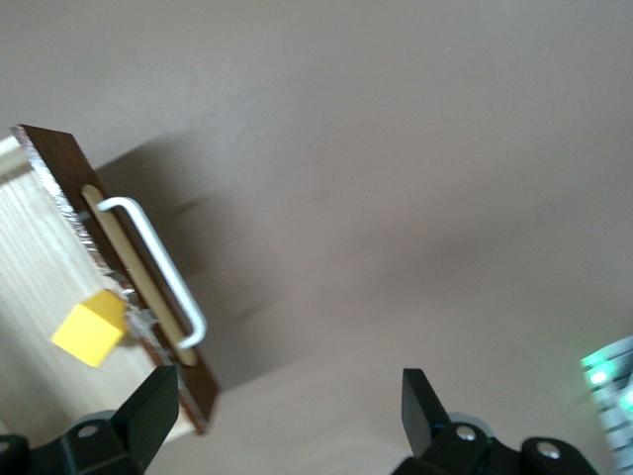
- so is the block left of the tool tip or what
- yes
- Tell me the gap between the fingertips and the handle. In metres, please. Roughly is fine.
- 0.26 metres
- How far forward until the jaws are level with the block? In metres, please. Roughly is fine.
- 0.20 metres
